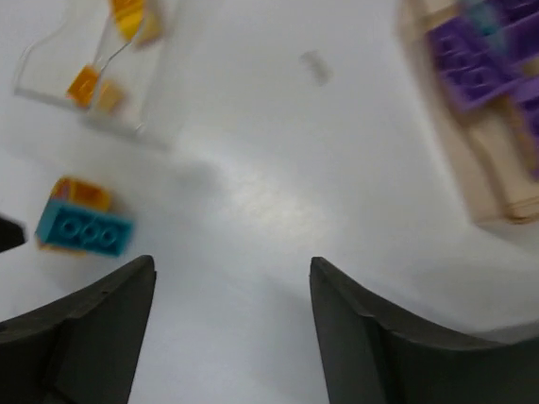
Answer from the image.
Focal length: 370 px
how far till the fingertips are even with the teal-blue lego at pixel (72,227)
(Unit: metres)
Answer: 0.087 metres.
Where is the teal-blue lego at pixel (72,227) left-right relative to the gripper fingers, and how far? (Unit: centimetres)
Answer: Left by 12.2 centimetres.
